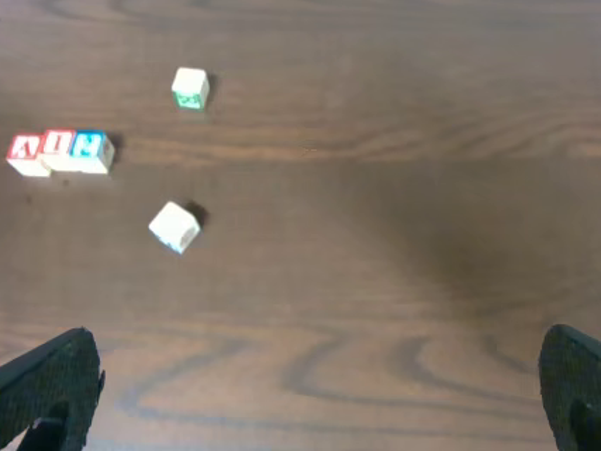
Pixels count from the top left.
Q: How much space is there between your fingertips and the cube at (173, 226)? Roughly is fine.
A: 0.34 metres
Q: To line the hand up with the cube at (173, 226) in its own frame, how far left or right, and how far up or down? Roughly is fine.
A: left 0.13 metres and down 0.13 metres
